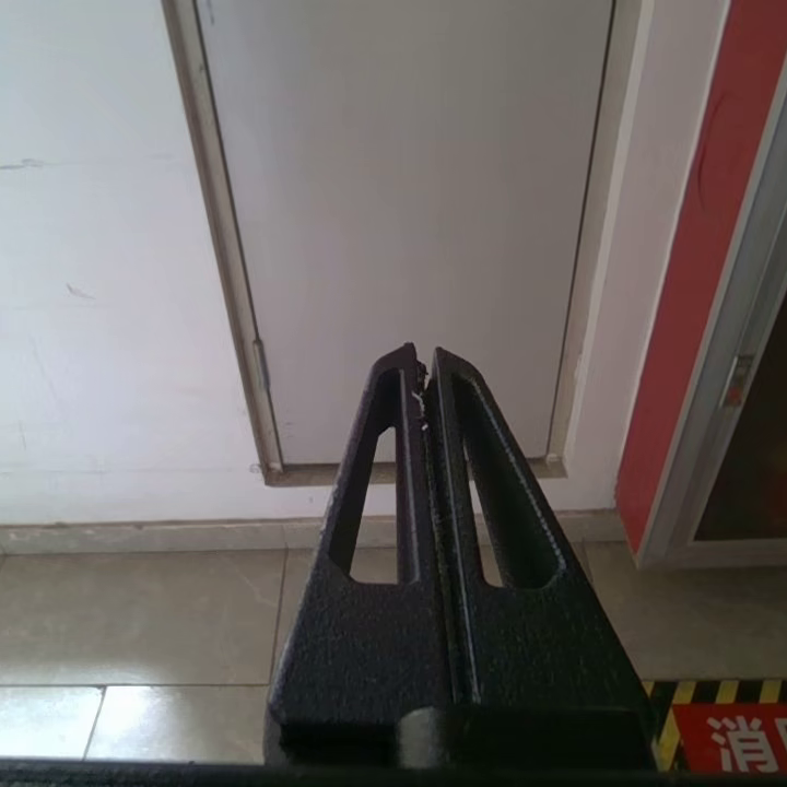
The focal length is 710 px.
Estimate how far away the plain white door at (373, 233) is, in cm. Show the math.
Real size ≈ 50.1 cm
Edges: (239, 233), (578, 233)
Apparent size = 578 - 239 = 339 px
Depth = focal length · real size / apparent size = 710 · 50.1 / 339 = 104.9 cm
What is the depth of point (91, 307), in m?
1.119
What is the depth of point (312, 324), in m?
1.163
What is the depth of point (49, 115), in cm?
92.6
